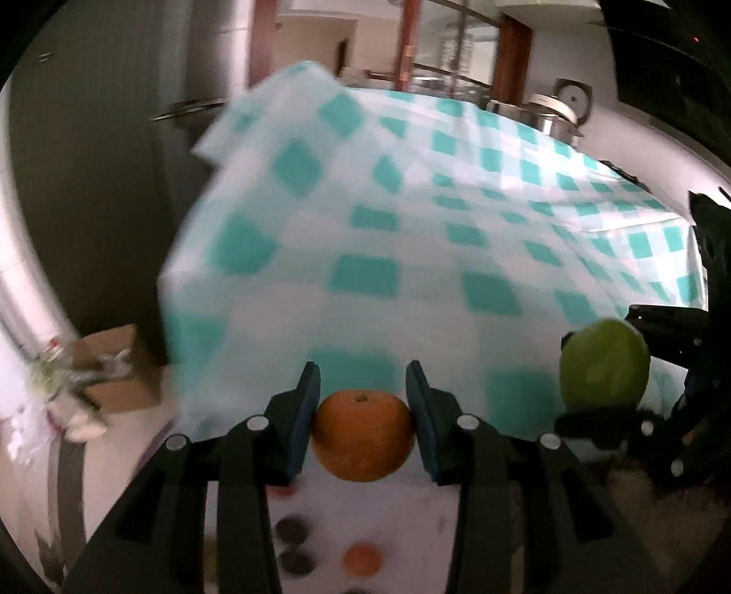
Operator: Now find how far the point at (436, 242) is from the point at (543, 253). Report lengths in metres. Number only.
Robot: 0.157
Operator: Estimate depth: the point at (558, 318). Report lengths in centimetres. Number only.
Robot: 21.5
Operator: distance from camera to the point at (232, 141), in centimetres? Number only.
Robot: 33.0
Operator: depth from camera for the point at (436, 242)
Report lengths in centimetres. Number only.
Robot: 28.9
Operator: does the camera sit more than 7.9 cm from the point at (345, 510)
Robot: yes
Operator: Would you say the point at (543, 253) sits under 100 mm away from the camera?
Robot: no
